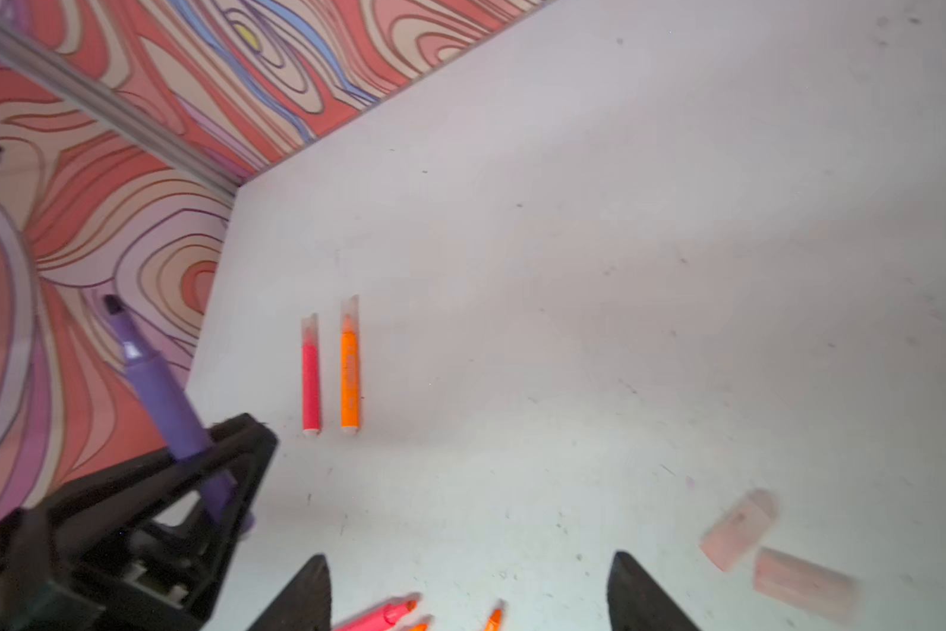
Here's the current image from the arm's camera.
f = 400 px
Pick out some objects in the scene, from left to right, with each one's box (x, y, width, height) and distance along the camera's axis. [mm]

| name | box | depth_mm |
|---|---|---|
| red marker | [301, 314, 20, 121] | 421 |
| orange marker | [340, 296, 21, 138] | 394 |

